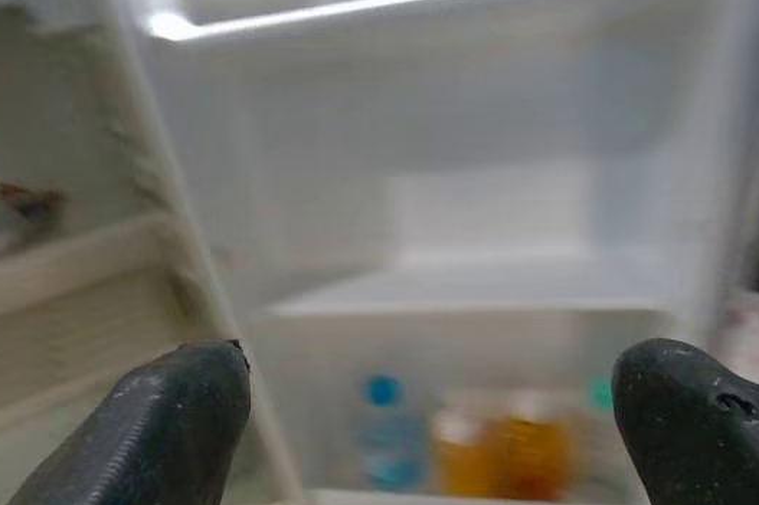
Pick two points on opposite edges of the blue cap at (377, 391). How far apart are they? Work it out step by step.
Physical span ≈ 3.5 cm
Opposite edges: (365, 391), (401, 391)
Span in the image = 401 - 365 = 36 px
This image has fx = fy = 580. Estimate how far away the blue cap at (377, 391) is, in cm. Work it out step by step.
Depth = focal length · physical span / span in the image = 580 · 3.5 / 36 = 56.4 cm
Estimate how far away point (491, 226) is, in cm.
47.0
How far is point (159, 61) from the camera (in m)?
0.38
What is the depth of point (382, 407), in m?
0.56
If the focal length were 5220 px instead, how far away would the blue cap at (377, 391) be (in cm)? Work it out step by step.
Depth = focal length · physical span / span in the image = 5220 · 3.5 / 36 = 507.5 cm
